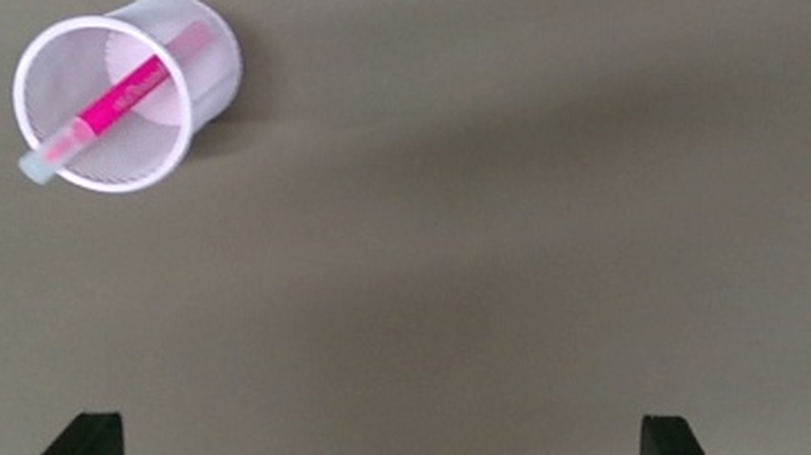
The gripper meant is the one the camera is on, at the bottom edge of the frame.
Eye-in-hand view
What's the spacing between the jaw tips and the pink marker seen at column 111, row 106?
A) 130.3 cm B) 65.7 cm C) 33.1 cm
C
